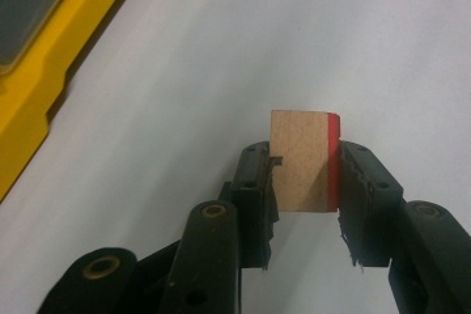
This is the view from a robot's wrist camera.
To fit around the small wooden block, the fingers should spread 1.7 centimeters.
Along the camera's viewing axis, the small wooden block is 8.7 centimeters out.
At full length, the small wooden block measures close to 3.1 centimeters.
